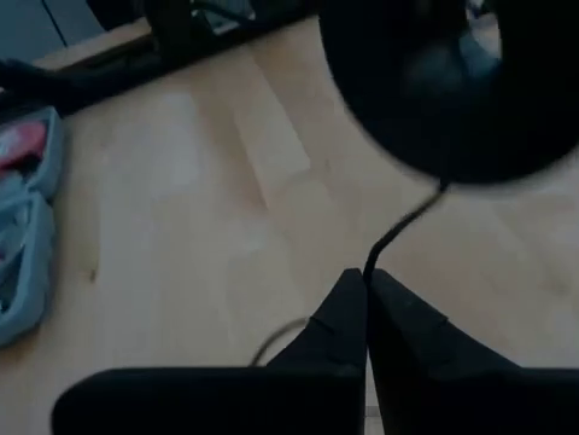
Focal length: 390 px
- Which is the closer of the two, pixel (270, 129) or the puck near (469, 85)?
1. the puck near (469, 85) 2. pixel (270, 129)
- 1
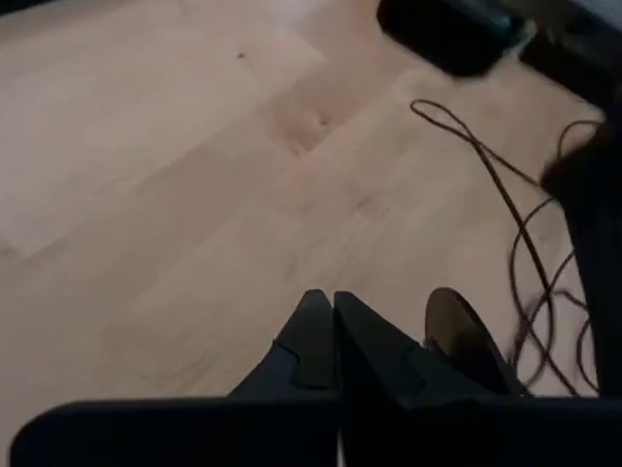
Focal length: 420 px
- Which is the closer of the two, pixel (12, 252) or the small round puck near (464, 340)?
1. the small round puck near (464, 340) 2. pixel (12, 252)
- 1
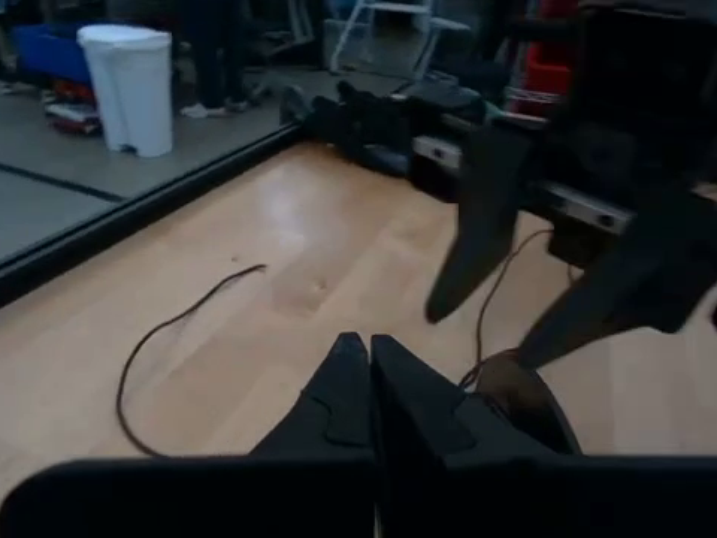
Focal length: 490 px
- Which is the closer of the two, pixel (399, 302) or the wooden table near (171, 336)?
1. the wooden table near (171, 336) 2. pixel (399, 302)
- 1
